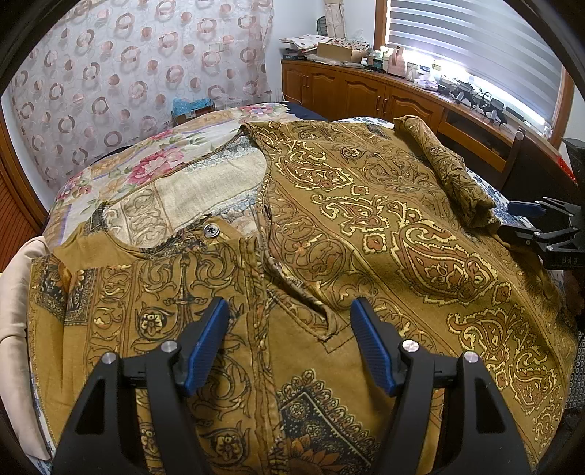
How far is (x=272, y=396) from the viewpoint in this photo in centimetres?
8.5

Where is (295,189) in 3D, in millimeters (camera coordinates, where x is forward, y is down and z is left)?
(187, -45, -4)

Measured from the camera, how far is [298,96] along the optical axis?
1703 mm

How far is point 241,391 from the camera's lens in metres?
0.09

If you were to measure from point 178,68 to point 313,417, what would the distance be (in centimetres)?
200.2

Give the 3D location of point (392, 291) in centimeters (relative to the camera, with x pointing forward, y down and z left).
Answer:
(12.7, 3.0, -6.4)

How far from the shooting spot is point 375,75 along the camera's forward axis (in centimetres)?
102.3

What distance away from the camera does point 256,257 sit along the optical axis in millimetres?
129

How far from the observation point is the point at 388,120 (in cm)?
112.4

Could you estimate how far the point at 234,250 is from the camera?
0.14 m

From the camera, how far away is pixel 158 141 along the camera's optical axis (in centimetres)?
90.4

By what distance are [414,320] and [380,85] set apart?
1430 mm

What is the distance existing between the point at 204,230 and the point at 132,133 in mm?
1863

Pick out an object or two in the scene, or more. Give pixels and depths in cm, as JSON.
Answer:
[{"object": "wooden sideboard", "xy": [366, 95], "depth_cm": 115.9}, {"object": "mustard paisley shirt", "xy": [366, 227], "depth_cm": 14.2}]

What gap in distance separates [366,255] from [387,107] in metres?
1.37

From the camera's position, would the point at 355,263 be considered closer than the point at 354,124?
Yes

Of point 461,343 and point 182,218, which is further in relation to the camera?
point 182,218

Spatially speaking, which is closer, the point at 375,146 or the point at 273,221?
the point at 273,221
